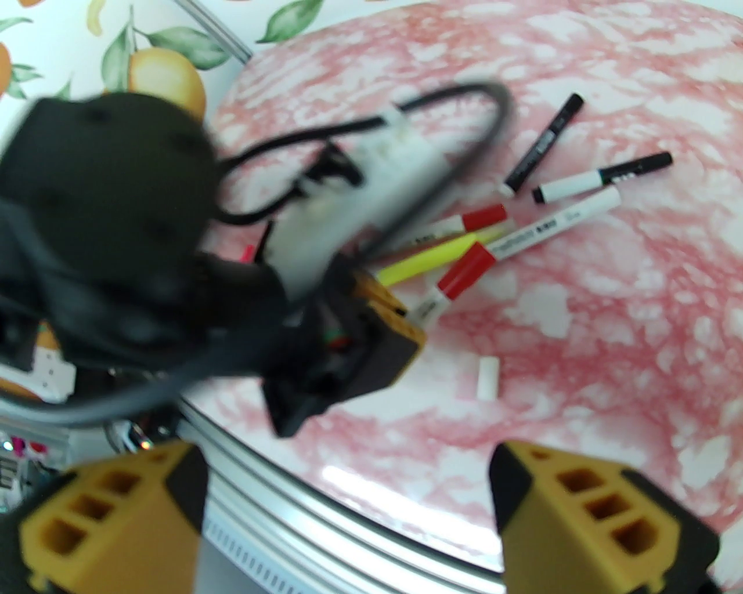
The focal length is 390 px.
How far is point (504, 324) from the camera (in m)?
0.280
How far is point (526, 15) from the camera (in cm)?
38.4
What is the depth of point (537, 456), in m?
0.077
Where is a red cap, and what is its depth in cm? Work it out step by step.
Pixel: (476, 263)
Edges: (444, 293), (487, 250)
Size in the image = √((487 - 444)² + (293 - 250)²) = 61 px
True size ≈ 3.7 cm
Distance from the camera = focal length × true size / size in the image = 390 × 3.7 / 61 = 23.7 cm
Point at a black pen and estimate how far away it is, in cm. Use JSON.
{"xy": [532, 158], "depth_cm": 30.0}
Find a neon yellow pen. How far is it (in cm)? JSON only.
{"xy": [406, 267], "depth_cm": 33.2}
